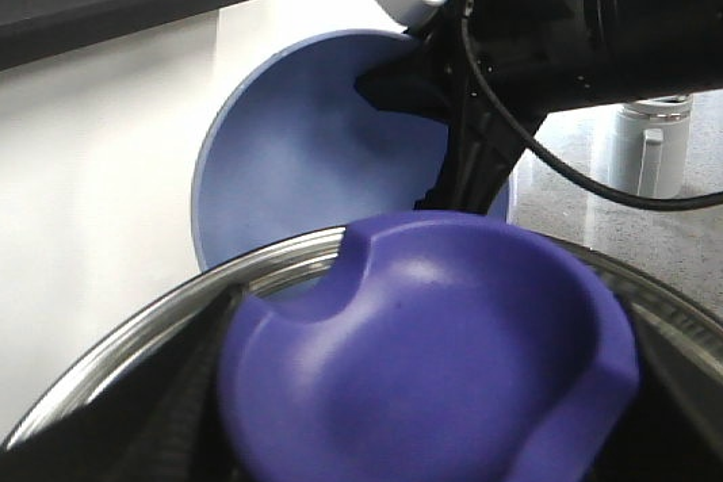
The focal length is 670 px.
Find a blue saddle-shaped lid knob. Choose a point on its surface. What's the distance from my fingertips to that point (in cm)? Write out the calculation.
Where the fingertips would meet: at (420, 334), depth ≈ 11.6 cm
Blue saddle-shaped lid knob: at (456, 362), depth ≈ 9.7 cm
Forward = object depth − fingertip depth = 9.7 − 11.6 = -1.9 cm
Right of the fingertips ≈ 0.5 cm
Down from the fingertips ≈ -0.2 cm
Total distance = √(forward² + right² + down²) = √((-1.9)² + 0.5² + (-0.2)²) = 2.0 cm
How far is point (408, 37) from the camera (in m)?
0.291
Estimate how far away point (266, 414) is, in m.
0.084
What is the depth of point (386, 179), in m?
0.349
